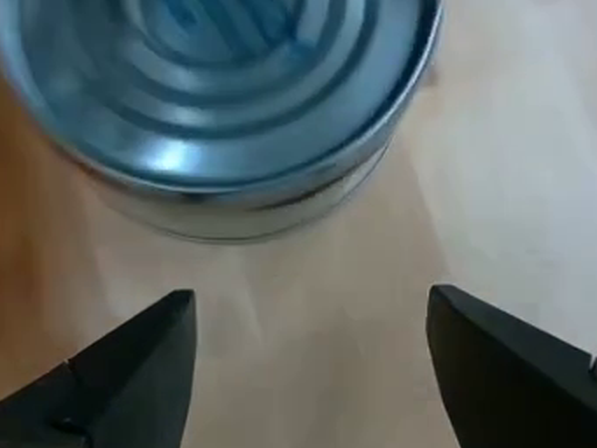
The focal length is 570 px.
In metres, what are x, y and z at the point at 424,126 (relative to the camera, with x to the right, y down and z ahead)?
(0.030, -0.023, 0.137)

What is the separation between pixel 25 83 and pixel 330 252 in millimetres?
71

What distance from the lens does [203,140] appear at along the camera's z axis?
0.340 feet

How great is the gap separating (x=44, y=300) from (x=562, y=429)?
0.10m

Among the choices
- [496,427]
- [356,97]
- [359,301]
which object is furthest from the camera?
[359,301]

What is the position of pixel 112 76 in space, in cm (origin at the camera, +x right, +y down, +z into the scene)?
(-3.5, -2.8, 10.5)

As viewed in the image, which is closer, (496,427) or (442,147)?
(496,427)

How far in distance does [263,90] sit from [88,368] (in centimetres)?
6.0

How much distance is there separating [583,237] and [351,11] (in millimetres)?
74

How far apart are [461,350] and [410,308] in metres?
0.04

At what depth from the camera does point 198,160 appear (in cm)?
10.3

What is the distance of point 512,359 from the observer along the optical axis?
0.255 feet

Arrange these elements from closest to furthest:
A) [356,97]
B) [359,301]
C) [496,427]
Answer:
[496,427] → [356,97] → [359,301]

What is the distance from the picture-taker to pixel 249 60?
10.8 centimetres

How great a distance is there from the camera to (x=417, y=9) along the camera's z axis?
0.11 m

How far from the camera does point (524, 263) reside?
0.13 m

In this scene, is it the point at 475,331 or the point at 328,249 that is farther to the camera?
the point at 328,249

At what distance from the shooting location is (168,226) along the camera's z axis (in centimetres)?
12.5

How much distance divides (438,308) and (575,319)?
4.5 cm

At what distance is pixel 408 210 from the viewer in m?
0.13

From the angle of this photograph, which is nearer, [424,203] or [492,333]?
[492,333]

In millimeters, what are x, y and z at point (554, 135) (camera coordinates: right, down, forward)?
(60, -21, 137)

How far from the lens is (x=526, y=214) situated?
0.13m
